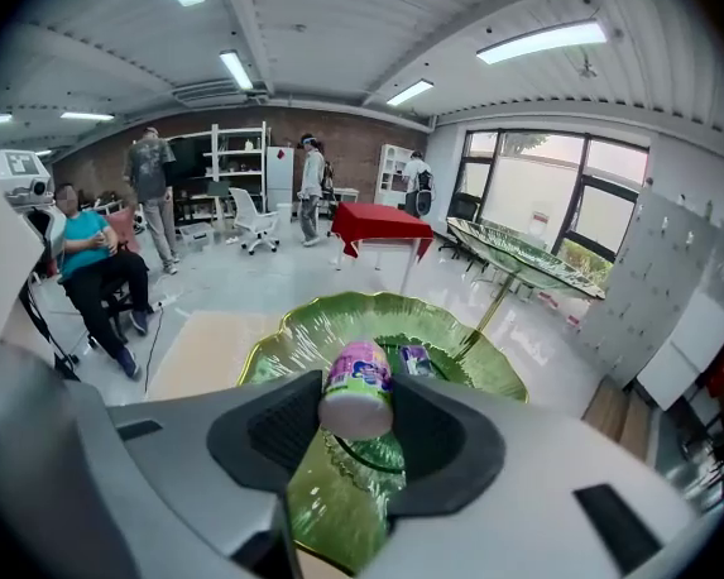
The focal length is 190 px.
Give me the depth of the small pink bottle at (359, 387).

The distance from the camera to the small pink bottle at (359, 387) is 3.6 in.

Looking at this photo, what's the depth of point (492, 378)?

The distance from the camera to point (492, 378) is 5.2 in.

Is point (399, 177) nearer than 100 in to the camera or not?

Nope

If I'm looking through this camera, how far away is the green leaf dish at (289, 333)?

Along the camera's viewing axis, the green leaf dish at (289, 333) is 5.5 in out.

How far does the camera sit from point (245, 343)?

Along the camera's viewing axis, point (245, 343) is 13.0 in out.

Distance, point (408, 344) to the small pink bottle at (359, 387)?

As the crow flies, point (408, 344) to the small pink bottle at (359, 387) is 3.2 in.

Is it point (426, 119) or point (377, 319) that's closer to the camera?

Of the two, point (426, 119) and point (377, 319), the one nearest the camera is point (377, 319).

